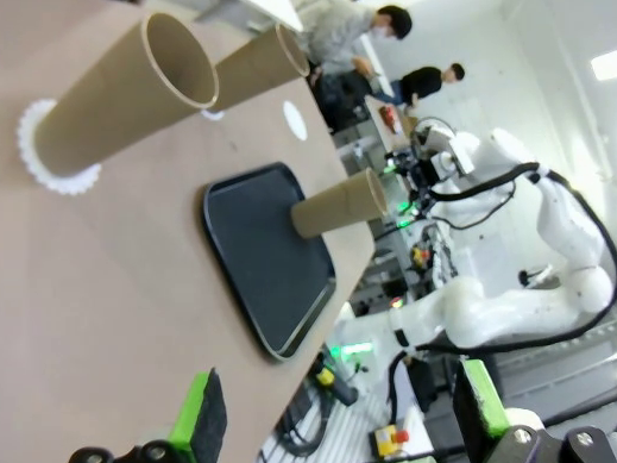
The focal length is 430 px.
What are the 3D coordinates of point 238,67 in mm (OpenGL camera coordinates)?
(-98, 230, -574)

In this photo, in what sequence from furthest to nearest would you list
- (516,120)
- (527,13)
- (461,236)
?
(516,120), (527,13), (461,236)

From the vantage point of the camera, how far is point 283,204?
760mm

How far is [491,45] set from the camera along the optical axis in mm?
4586

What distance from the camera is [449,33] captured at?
15.516ft

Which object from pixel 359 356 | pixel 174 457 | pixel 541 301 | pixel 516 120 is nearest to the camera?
pixel 174 457

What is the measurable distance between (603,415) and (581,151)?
104.47 inches

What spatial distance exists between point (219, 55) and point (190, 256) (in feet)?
1.391

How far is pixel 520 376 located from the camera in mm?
3808

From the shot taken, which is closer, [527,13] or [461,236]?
[461,236]

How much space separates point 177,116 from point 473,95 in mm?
5179

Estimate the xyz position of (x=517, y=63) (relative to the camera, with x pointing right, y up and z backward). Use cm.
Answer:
(250.3, 199.9, -450.6)

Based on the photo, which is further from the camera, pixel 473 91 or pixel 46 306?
pixel 473 91

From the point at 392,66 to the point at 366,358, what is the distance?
470.2 cm

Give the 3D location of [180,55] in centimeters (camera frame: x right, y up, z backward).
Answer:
(-10.8, 14.8, -33.4)

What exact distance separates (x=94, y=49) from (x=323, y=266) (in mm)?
553

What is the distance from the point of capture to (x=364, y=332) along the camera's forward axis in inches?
43.36

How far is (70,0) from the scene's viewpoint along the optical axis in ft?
1.356

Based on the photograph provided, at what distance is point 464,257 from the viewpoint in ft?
8.736

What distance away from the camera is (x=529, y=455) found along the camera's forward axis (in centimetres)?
7.7

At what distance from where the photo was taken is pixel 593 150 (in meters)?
3.568

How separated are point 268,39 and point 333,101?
310.8 centimetres

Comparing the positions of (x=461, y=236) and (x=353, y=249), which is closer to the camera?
(x=353, y=249)
